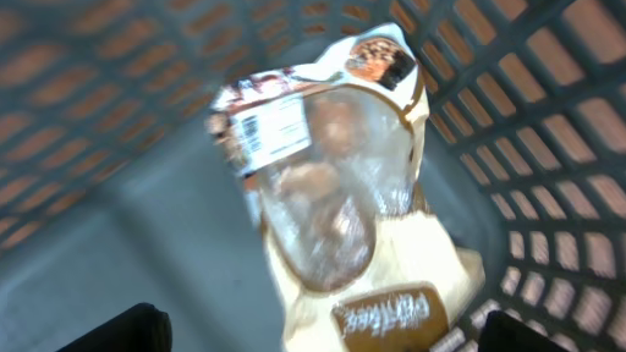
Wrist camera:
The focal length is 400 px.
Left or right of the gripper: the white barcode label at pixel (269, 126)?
Left, judging by the image.
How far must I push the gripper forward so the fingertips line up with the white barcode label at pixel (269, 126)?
Around 0.177 meters to go.
